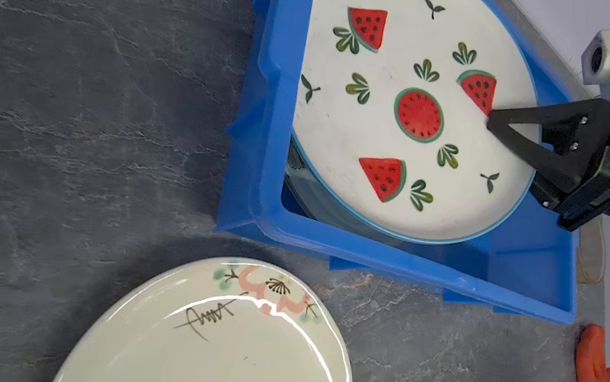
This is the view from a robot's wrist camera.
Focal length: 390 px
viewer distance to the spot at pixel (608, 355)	64 cm.
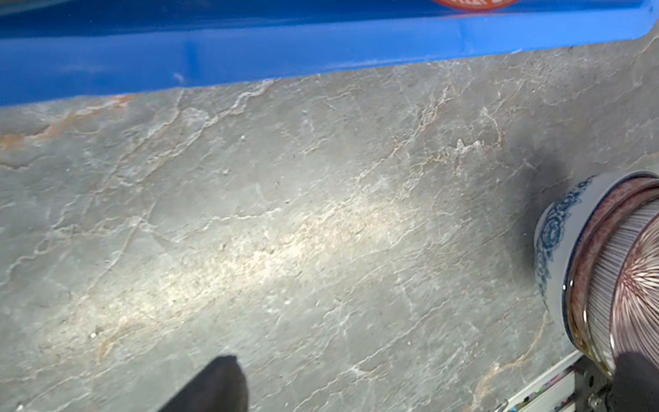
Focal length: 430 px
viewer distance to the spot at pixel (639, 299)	25 cm.
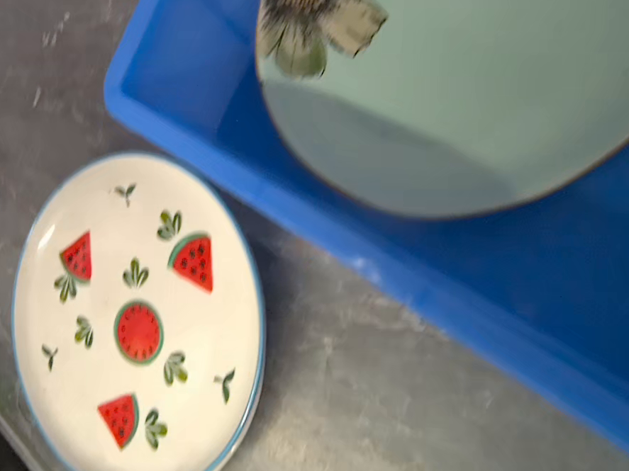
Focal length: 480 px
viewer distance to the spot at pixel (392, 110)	27 cm.
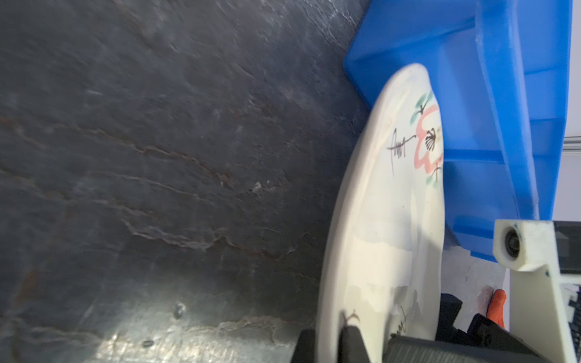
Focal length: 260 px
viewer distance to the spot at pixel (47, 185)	10 cm.
